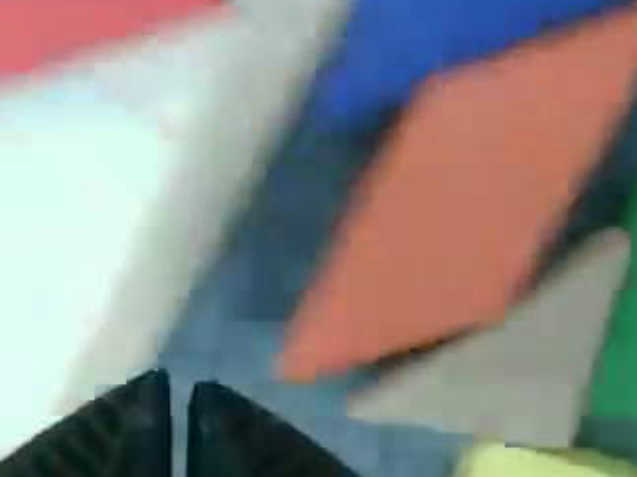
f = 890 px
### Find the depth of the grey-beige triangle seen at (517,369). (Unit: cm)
13.6 centimeters

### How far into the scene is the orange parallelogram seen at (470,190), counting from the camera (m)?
0.125 meters

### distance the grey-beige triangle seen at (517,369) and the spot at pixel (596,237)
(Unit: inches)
0.9 inches

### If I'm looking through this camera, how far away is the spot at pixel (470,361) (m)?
0.135 meters

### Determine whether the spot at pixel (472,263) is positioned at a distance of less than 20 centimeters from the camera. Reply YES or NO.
YES

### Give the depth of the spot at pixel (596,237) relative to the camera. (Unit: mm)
135 millimeters

